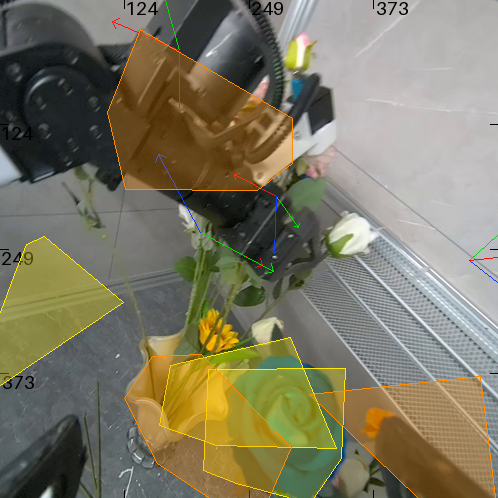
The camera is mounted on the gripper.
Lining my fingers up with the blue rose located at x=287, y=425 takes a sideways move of twenty-seven millimetres to the right.
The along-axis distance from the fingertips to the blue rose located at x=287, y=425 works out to forty-five millimetres.
